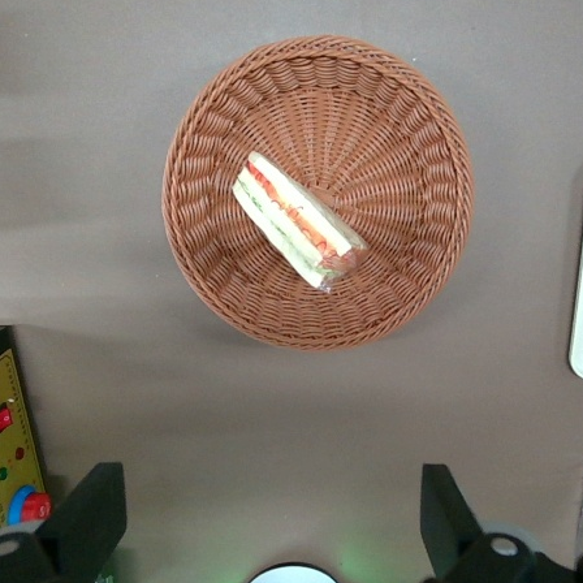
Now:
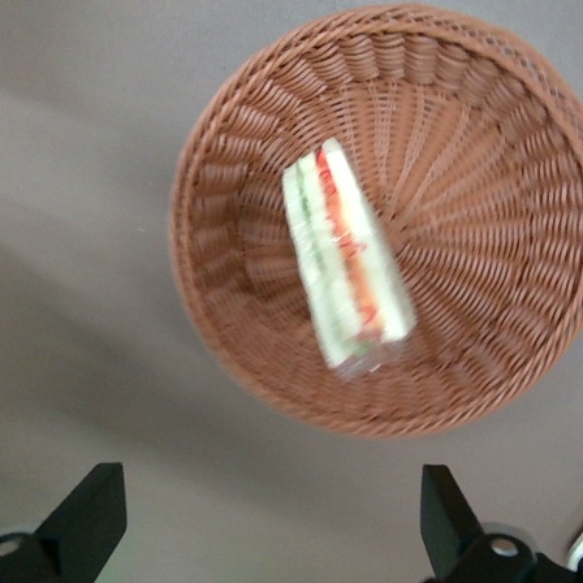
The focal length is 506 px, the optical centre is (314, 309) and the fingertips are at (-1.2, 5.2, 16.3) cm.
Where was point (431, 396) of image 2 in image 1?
[405, 289]
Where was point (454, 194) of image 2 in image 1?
[349, 148]
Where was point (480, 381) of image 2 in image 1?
[431, 263]
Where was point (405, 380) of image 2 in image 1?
[385, 290]
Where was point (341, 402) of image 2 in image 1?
[347, 323]
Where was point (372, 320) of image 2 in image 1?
[327, 247]
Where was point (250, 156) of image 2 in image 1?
[206, 189]
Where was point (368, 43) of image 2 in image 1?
[245, 82]
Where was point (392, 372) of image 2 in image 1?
[373, 289]
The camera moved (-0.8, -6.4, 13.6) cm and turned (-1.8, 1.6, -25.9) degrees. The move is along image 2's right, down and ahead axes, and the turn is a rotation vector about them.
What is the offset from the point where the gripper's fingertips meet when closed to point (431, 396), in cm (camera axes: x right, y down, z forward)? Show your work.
In image 1: (405, 289)
Lens distortion: small
Without the rotation = (405, 289) rotated by (1.8, -1.6, 25.9) degrees = (394, 312)
Disparity in y = 312 - 396 = -84 px
Pixels from centre = 312 - 309 = 3 px
Depth = (focal length * move down - pixels from centre * move ahead) / disparity = (506 * (-6.4) - 3 * 13.6) / (-84) = (-3238.4 - 40.8) / (-84) = -3279.2 / (-84) = 39.0 cm
Right of the camera = (x - centre x) * depth / focal length = (431 - 314) * 39.0 / 506 = 9.0 cm
Down from the camera = (y - centre y) * depth / focal length = (396 - 309) * 39.0 / 506 = 6.7 cm
From the fingertips = (right, down, depth) - fingertips = (9.0, 6.7, 39.0) - (-1.2, 5.2, 16.3) = (10.2, 1.5, 22.7) cm
Would the fingertips close on that exact spot? no
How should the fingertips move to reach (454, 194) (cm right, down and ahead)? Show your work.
In image 1: (349, 148)
Lens distortion: small
Without the rotation = (349, 148) rotated by (1.8, -1.6, 25.9) degrees = (406, 160)
Disparity in x = 406 - 454 = -48 px
Pixels from centre = 406 - 314 = 92 px
Depth = (focal length * move right - pixels from centre * move ahead) / disparity = (506 * (-0.8) - 92 * 13.6) / (-48) = (-404.8 - 1251.2) / (-48) = -1656 / (-48) = 34.5 cm
Right of the camera = (x - centre x) * depth / focal length = (454 - 314) * 34.5 / 506 = 9.5 cm
Down from the camera = (y - centre y) * depth / focal length = (194 - 309) * 34.5 / 506 = -7.8 cm
From the fingertips = (right, down, depth) - fingertips = (9.5, -7.8, 34.5) - (-1.2, 5.2, 16.3) = (10.7, -13.0, 18.2) cm
Would the fingertips close on that exact spot? no
